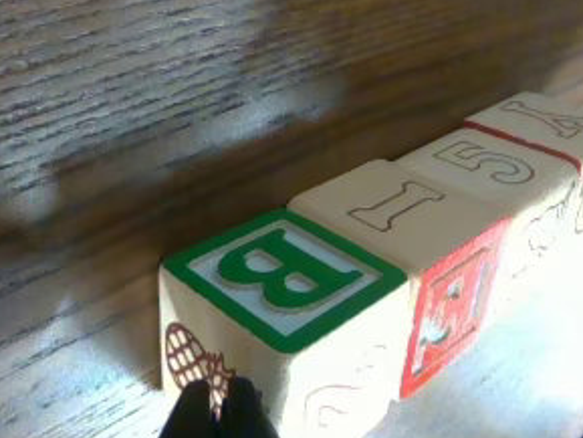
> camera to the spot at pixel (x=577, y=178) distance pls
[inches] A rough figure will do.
6 inches.
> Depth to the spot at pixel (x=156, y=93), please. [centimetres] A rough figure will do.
9 centimetres.
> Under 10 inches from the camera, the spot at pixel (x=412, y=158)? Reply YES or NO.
YES.
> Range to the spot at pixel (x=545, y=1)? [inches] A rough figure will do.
7 inches.
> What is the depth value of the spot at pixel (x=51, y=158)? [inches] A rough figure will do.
3 inches.
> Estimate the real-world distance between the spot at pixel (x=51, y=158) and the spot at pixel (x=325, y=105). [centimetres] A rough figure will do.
6 centimetres.
